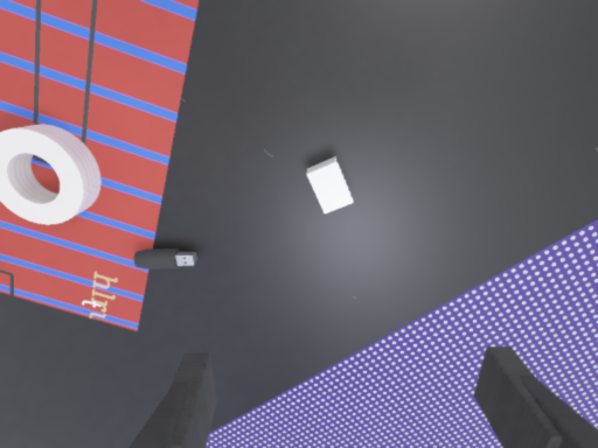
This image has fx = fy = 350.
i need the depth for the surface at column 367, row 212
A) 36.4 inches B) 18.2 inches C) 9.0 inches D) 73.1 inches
C)
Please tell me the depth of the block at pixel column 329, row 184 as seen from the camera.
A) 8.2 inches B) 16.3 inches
A)
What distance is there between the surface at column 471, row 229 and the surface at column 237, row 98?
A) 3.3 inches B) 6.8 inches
B)
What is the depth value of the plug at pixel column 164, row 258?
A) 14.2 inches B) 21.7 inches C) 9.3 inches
C)
